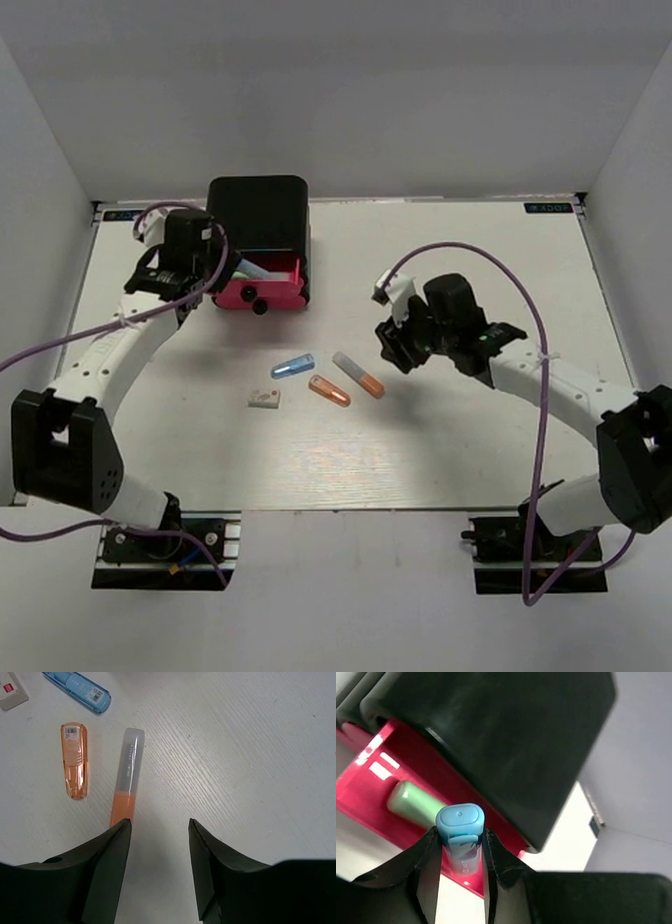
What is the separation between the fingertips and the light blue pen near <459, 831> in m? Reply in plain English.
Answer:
0.027 metres.
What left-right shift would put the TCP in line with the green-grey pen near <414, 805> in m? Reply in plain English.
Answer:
Looks like 0.034 metres to the left.
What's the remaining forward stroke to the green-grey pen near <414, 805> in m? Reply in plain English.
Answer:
0.026 metres ahead.
